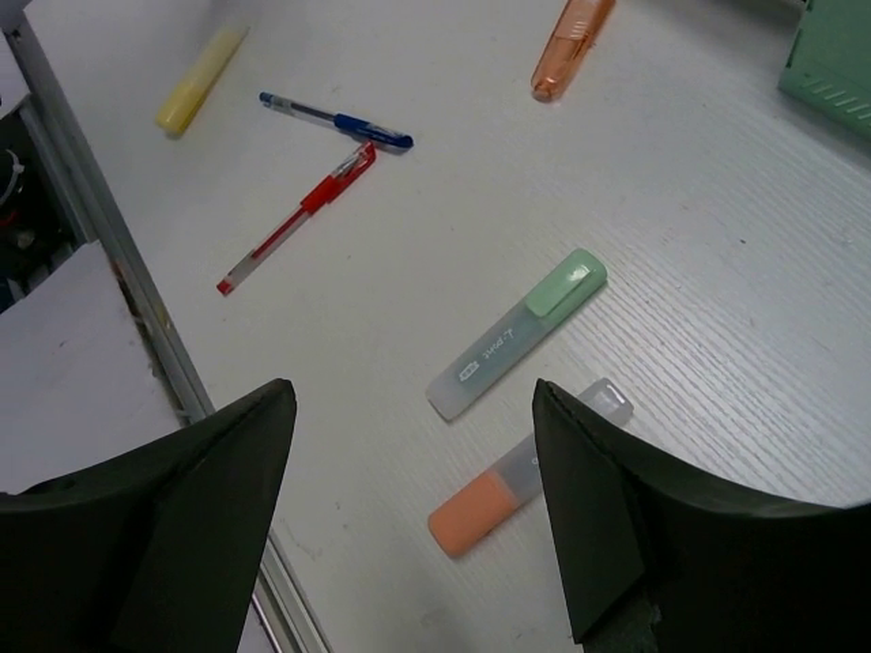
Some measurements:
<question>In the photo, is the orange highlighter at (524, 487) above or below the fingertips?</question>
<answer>The orange highlighter at (524, 487) appears below the fingertips in the photo.</answer>
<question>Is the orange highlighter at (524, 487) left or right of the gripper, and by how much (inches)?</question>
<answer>About 2.0 inches to the right.</answer>
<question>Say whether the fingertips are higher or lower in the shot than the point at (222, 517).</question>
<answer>The fingertips are higher in the shot.</answer>
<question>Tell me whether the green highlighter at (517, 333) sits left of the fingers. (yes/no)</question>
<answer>No</answer>
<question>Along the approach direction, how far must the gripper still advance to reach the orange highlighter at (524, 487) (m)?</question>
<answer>Estimated 0.026 metres.</answer>
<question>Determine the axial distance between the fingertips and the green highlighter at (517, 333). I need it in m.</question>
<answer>Looks like 0.099 metres.</answer>
